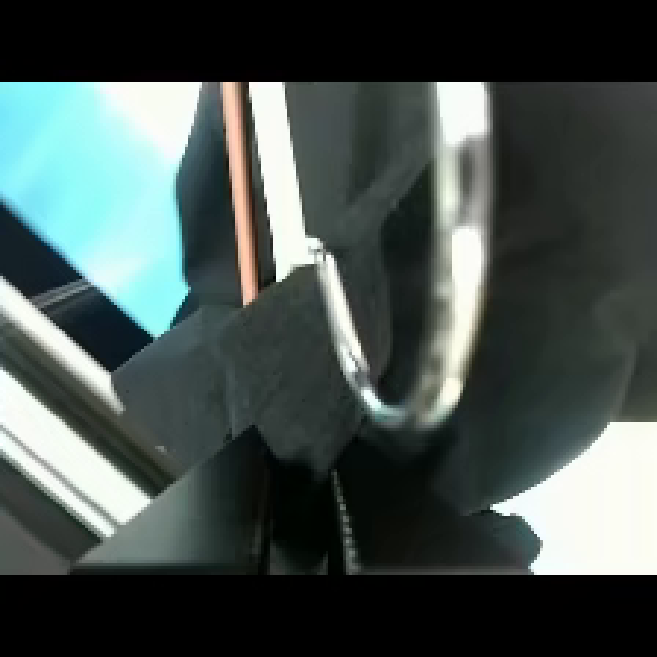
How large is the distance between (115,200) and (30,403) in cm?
13.9

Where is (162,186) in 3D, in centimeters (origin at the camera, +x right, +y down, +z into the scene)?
(-6.8, -9.9, 37.4)

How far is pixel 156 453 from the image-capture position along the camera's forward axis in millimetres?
423

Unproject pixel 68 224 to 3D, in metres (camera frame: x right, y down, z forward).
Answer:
(-0.125, -0.081, 0.387)

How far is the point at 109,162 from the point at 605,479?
33.7cm

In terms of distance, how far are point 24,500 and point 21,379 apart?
7.5 centimetres

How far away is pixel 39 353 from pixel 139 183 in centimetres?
12.3

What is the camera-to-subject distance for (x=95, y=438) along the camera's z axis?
423 mm

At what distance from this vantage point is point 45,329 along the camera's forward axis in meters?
0.407

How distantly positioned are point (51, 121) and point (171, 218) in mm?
83

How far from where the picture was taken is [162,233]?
0.382 m

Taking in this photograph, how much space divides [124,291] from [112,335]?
0.093 feet

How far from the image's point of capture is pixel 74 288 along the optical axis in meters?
0.398

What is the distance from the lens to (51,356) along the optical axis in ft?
1.350

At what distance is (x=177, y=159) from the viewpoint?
369 mm

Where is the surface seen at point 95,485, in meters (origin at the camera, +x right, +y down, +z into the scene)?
(-0.122, 0.078, 0.432)

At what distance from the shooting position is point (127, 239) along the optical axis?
386mm

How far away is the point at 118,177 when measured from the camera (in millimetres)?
376
